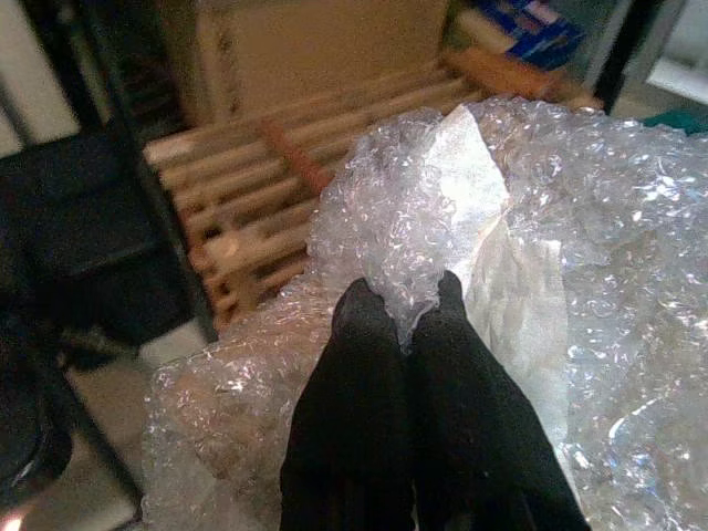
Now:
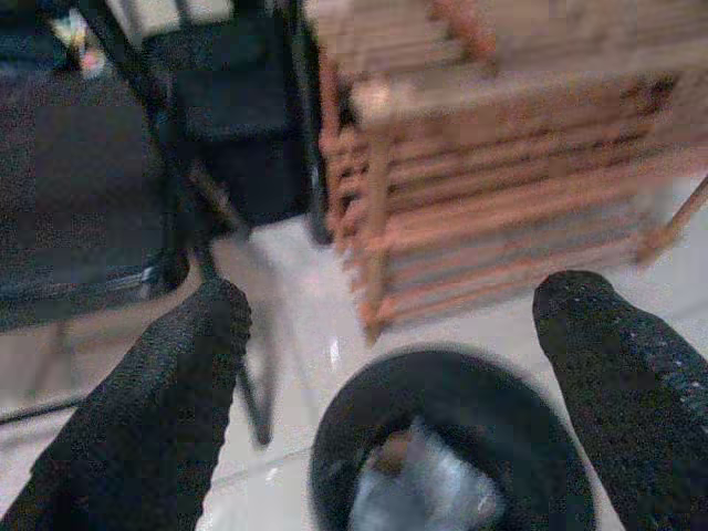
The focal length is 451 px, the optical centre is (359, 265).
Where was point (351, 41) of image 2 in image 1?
[198, 189]
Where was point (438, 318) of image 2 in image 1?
hidden
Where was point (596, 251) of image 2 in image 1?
hidden
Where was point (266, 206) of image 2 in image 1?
[149, 321]
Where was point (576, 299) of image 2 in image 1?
on the gripper
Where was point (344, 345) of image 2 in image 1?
hidden
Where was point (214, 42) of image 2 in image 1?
[61, 169]
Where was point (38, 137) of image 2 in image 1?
out of view
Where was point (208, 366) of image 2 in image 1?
on the gripper
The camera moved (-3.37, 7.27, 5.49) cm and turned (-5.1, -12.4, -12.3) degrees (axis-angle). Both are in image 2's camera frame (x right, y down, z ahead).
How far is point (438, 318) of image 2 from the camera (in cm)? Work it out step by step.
Match in image 1: hidden, so can't triangulate
Estimated depth ≈ 77.3 cm
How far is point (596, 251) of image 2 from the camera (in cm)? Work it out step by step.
Match in image 1: hidden, so can't triangulate
Estimated depth ≈ 79.7 cm
